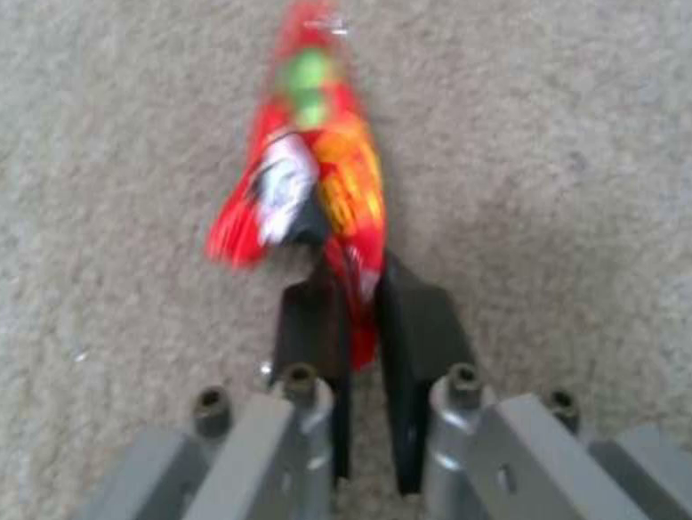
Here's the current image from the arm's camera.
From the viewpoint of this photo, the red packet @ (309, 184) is 0.117m away.
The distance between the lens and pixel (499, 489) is 0.076m.
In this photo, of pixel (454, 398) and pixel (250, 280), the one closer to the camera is pixel (454, 398).
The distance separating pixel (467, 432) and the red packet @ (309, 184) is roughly 0.062m.
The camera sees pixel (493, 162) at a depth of 0.157m.
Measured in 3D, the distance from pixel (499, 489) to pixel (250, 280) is 0.098m.
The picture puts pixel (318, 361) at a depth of 0.093m.
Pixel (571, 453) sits 0.069m from the camera.
